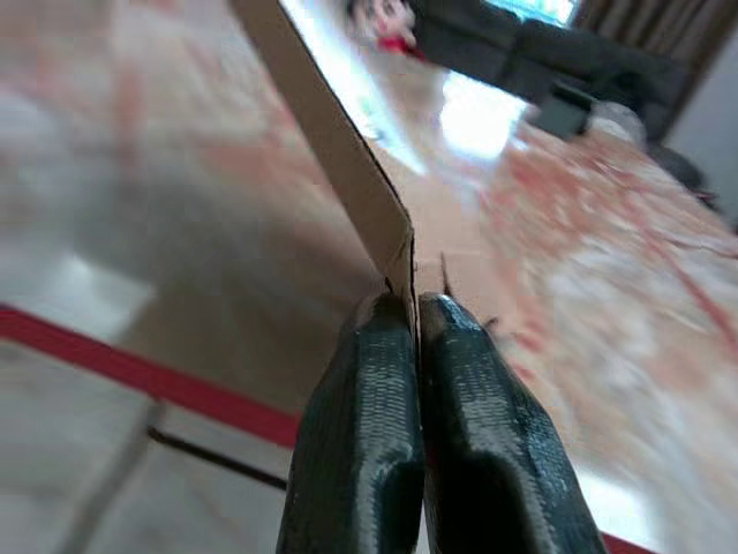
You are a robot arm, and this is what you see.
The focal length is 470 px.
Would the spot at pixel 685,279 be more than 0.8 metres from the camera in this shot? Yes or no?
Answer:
No.
